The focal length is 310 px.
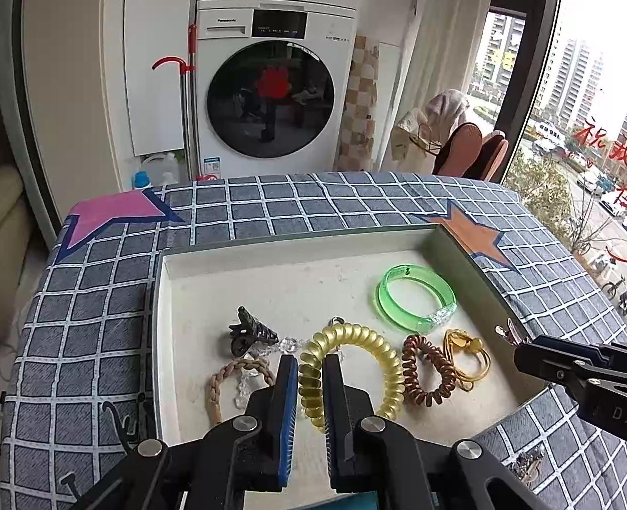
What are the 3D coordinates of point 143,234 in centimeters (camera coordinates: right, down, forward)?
(-19.0, -2.7, 31.1)

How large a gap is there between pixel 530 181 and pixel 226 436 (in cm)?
478.8

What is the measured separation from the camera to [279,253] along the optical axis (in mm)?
283

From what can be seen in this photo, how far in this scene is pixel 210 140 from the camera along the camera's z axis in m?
1.12

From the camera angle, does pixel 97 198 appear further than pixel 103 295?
Yes

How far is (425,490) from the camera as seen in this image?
49 mm

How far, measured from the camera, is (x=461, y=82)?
0.94 metres

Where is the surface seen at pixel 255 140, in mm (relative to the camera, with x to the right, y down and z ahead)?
(-231, -463, 1169)

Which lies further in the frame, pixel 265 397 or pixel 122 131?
pixel 122 131

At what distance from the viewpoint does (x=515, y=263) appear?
1.176 feet

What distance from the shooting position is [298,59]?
3.276 ft

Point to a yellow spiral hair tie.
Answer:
(357, 372)

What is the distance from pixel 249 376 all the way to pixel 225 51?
1100mm

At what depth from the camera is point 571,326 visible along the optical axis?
280mm

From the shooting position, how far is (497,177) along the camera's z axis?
1.07 metres

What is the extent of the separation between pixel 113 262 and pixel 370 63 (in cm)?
129.4

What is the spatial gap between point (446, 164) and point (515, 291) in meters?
0.66

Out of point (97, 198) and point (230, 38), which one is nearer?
point (97, 198)
